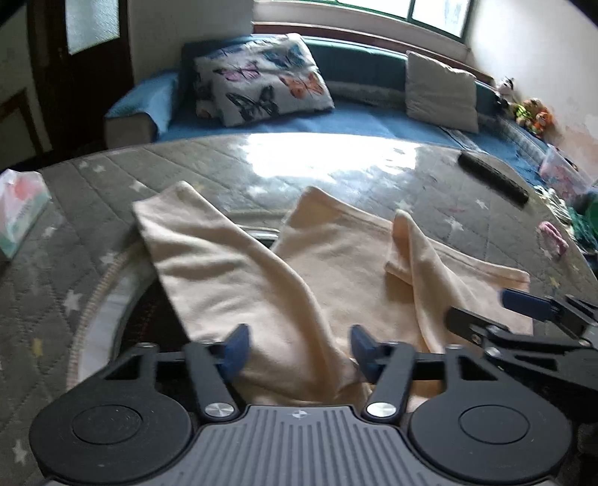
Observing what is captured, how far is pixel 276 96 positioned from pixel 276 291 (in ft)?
4.08

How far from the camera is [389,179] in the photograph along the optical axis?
353mm

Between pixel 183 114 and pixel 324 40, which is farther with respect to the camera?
pixel 324 40

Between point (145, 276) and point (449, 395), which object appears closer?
point (449, 395)

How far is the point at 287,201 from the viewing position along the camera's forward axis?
30.0cm

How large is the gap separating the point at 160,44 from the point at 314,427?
1.97 m

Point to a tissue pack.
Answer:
(19, 209)

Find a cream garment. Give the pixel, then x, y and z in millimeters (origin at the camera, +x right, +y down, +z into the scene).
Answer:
(336,277), at (32, 12, 242)

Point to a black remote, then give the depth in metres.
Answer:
(493,178), 0.409 metres

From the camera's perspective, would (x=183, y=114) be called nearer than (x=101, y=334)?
No

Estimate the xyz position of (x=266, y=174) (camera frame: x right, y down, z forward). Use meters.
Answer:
(-0.041, -0.110, 0.330)

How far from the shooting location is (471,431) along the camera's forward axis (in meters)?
0.05

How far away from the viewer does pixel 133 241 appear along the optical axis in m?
0.25

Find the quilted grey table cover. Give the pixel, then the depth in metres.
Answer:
[93, 194], 0.286 metres

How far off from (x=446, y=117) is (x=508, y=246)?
65.59 inches

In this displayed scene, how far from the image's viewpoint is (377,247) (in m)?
0.27

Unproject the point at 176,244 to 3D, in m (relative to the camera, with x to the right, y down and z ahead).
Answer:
(-0.114, -0.017, 0.239)

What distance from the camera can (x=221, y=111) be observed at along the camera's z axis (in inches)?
43.79

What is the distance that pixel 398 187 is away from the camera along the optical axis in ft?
1.13

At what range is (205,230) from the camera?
25.9cm

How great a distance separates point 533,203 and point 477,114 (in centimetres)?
167.9
